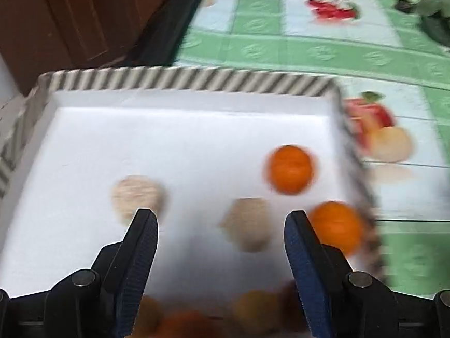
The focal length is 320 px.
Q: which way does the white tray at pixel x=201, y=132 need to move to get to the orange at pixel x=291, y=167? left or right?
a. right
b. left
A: a
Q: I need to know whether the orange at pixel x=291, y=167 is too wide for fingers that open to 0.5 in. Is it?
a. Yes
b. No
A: a
